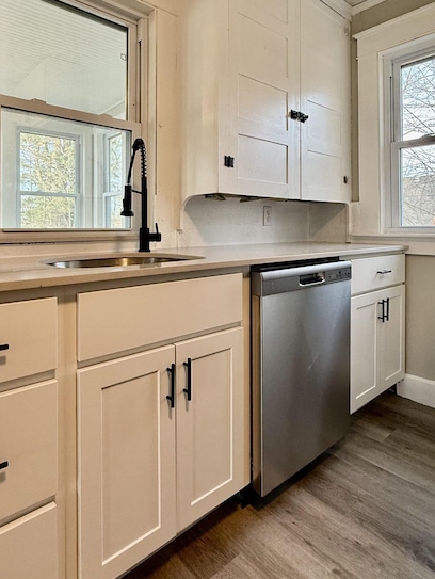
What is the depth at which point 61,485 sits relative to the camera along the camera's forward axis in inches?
38.6

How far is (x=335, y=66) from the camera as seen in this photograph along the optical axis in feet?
7.37

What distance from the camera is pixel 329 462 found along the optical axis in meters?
1.85

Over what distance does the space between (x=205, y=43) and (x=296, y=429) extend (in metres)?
1.75

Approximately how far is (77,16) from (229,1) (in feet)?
2.41

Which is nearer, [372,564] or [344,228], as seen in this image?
[372,564]

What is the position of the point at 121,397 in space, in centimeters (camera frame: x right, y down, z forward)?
(-27, 28, 106)

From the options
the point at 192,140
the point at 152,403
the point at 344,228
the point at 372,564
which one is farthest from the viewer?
the point at 344,228

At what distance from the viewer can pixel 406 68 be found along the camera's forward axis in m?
2.26

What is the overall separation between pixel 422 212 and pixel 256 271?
156cm

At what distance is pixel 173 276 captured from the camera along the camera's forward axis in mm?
1131

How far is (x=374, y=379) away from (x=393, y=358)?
266 millimetres

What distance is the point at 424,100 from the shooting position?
2.22m

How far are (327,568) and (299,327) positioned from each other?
0.73 meters

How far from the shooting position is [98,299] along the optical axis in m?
0.96

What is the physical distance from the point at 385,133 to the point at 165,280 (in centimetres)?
205

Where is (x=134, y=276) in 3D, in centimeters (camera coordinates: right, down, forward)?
(-23, -4, 101)

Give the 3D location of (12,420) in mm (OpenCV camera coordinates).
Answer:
(-466, 284, 862)

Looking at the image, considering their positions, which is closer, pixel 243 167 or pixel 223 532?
pixel 223 532

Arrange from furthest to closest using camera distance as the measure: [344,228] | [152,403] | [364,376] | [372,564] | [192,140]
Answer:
[344,228], [364,376], [192,140], [372,564], [152,403]

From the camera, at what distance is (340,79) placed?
2.31 meters

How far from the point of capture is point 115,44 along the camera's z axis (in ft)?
5.40
